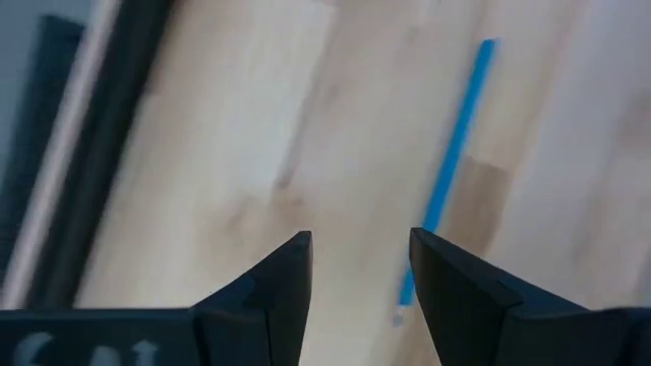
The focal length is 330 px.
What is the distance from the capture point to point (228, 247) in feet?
0.66

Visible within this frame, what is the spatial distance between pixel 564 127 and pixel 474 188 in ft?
0.20

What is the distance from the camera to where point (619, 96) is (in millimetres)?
186

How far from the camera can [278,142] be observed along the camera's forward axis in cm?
19.7

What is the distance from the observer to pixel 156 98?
0.20 m

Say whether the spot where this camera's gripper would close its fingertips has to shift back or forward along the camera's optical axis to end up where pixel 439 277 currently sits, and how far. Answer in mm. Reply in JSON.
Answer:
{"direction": "back", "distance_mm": 27}

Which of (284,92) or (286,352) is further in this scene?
(284,92)

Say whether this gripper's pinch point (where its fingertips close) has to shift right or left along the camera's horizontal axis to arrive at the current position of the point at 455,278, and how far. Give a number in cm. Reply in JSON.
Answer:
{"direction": "right", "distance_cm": 1.8}

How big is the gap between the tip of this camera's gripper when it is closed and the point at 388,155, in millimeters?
96

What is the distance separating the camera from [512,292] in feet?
0.21

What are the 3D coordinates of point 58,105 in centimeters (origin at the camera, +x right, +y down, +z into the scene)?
(-16.5, -5.0, 19.8)

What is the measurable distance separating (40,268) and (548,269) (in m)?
0.30

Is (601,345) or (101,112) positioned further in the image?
(101,112)

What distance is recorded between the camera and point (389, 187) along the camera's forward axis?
0.638 ft

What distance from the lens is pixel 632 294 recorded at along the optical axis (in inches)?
7.43

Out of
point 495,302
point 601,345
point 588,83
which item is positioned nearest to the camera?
point 601,345

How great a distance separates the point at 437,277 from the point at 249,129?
148 millimetres

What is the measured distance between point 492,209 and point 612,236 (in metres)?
0.07

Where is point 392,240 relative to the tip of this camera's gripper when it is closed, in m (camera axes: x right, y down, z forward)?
(0.027, 0.012, 0.086)

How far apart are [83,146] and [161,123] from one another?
0.04m

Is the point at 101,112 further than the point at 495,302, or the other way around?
the point at 101,112

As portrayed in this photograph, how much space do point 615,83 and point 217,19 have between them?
0.23 m

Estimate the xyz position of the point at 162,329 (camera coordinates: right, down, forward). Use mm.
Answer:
(-18, 15, 35)

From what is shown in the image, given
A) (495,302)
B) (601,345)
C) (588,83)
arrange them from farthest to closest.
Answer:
(588,83) → (495,302) → (601,345)

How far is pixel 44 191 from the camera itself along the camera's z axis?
19.5 centimetres

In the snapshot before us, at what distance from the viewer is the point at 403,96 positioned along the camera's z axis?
0.19 meters

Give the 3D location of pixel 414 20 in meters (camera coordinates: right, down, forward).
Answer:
(0.050, -0.097, 0.191)
